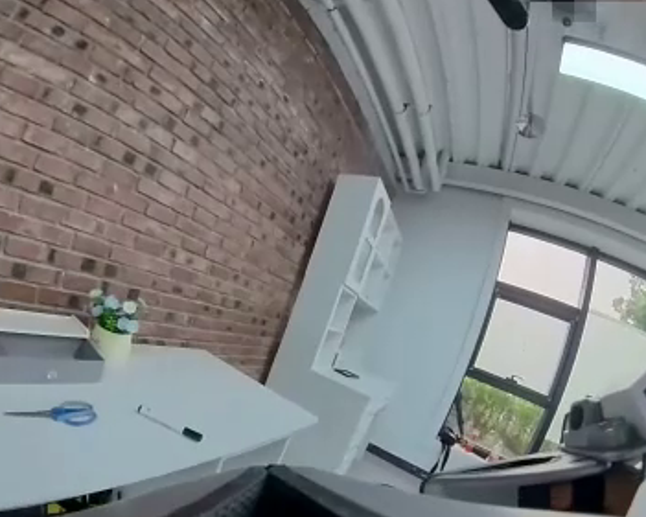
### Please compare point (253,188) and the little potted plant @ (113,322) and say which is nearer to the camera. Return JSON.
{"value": "little potted plant @ (113,322)"}

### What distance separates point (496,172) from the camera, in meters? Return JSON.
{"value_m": 2.536}

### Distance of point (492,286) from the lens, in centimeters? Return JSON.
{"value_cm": 237.7}

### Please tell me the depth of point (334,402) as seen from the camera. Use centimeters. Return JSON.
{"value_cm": 132.5}

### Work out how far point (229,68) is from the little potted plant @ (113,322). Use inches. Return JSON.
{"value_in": 40.6}

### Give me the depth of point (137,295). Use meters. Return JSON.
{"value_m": 0.806}

